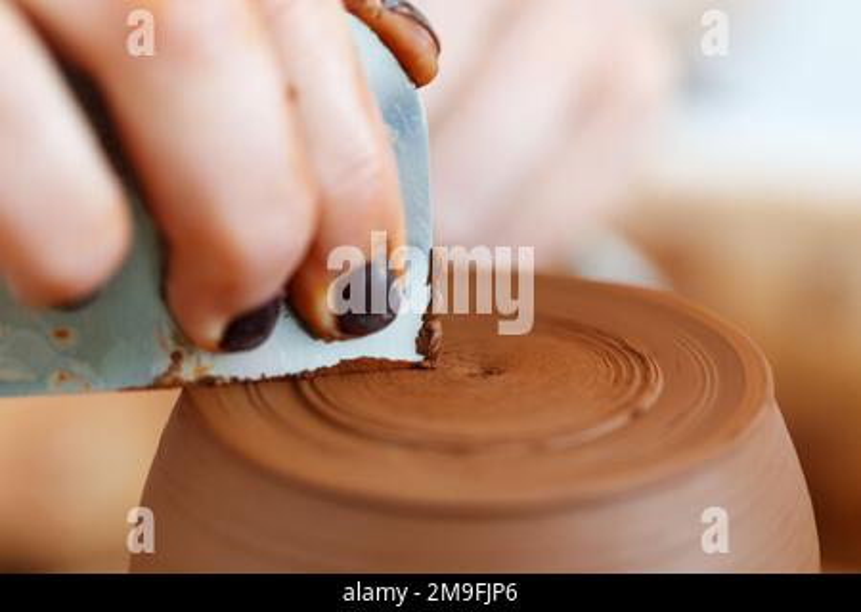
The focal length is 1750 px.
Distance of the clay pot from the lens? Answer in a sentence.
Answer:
From where the picture was taken, the clay pot is about 24 centimeters away.
